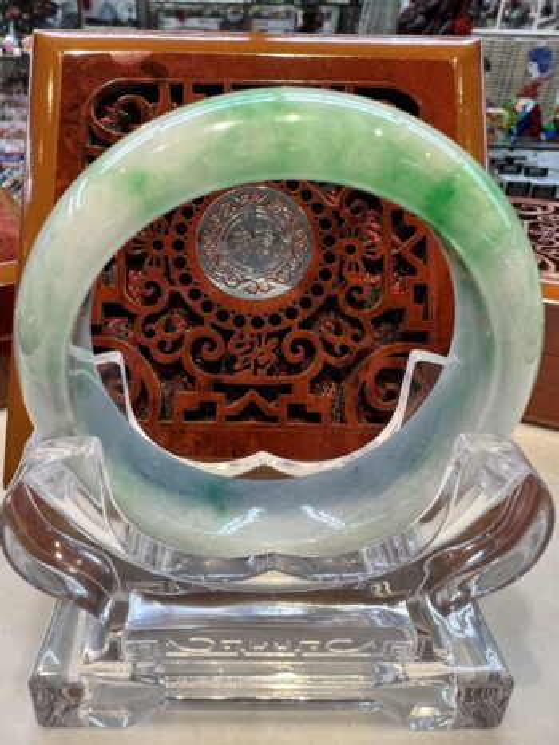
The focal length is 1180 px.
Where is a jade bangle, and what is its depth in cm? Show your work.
Pixel: (246, 160)
Endpoints: (16, 351), (534, 279)
Apparent size = √((534 - 16)² + (351 - 279)²) = 523 px
Physical size ≈ 7.3 cm
Distance from the camera = focal length × physical size / apparent size = 1180 × 7.3 / 523 = 16.5 cm
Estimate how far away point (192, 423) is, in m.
0.228
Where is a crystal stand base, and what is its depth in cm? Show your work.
Pixel: (270, 661)
Endpoints: (40, 656), (505, 666)
Apparent size = √((505 - 40)² + (666 - 656)²) = 465 px
Physical size ≈ 7.0 cm
Distance from the camera = focal length × physical size / apparent size = 1180 × 7.0 / 465 = 17.8 cm
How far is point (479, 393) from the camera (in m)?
0.174
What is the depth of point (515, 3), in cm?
29.4
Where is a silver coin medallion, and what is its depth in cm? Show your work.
Pixel: (254, 243)
Endpoints: (197, 233), (312, 252)
Apparent size = √((312 - 197)² + (252 - 233)²) = 117 px
Physical size ≈ 2.2 cm
Distance from the camera = focal length × physical size / apparent size = 1180 × 2.2 / 117 = 22.2 cm
